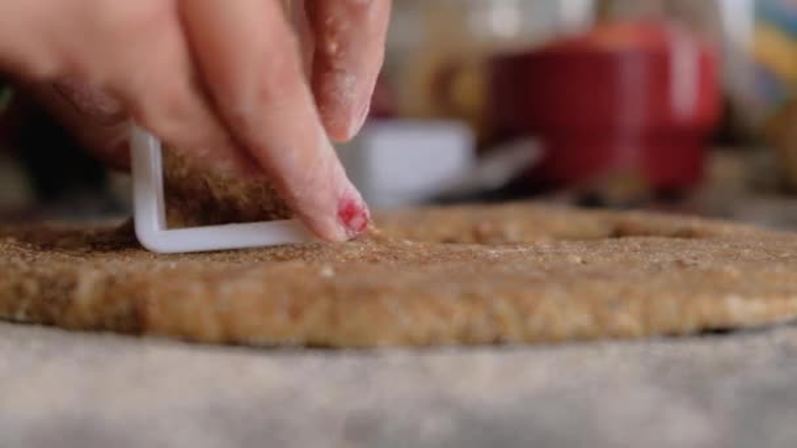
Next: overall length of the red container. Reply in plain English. The true length of the red container, not its pixel size, is 125 mm.
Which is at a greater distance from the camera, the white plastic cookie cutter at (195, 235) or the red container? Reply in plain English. Comparing the red container and the white plastic cookie cutter at (195, 235), the more distant object is the red container.
